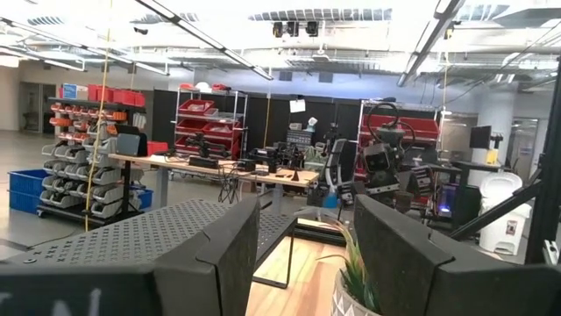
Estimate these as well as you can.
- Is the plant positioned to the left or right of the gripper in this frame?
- Right.
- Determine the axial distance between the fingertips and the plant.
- 12.8 centimeters.
